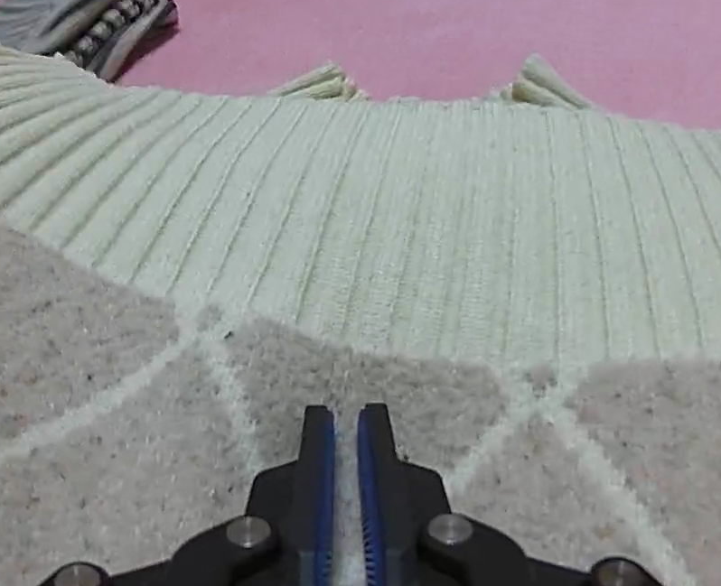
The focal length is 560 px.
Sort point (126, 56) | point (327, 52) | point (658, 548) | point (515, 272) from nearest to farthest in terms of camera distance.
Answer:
point (658, 548)
point (515, 272)
point (327, 52)
point (126, 56)

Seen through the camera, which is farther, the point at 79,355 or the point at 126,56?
the point at 126,56

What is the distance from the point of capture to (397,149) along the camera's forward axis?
0.563ft

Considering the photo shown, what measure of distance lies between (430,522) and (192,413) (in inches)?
2.45

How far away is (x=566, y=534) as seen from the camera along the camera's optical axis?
0.09 metres

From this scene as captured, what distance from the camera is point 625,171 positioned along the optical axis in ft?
0.54

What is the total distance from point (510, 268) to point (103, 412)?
10.6 centimetres

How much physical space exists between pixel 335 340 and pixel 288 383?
0.049 feet

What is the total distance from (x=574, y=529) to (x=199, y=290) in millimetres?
105

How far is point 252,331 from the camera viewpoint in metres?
0.13

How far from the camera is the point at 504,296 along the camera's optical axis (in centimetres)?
13.3

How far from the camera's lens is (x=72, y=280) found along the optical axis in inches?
5.46

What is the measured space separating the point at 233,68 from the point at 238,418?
23.0cm

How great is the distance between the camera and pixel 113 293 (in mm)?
138

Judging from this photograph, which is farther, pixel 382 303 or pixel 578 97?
pixel 578 97

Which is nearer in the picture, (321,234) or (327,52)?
(321,234)

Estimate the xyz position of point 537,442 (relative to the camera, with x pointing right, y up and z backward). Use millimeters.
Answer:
(37, -31, -108)

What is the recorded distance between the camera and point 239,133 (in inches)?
7.20

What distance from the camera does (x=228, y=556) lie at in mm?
73

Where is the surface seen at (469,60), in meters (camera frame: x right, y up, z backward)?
(0.053, 0.112, -0.247)

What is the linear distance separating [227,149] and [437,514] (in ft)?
0.45

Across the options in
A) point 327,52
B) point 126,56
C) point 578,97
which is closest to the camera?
point 578,97

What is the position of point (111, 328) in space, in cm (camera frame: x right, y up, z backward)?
(-6.3, -0.9, -13.1)
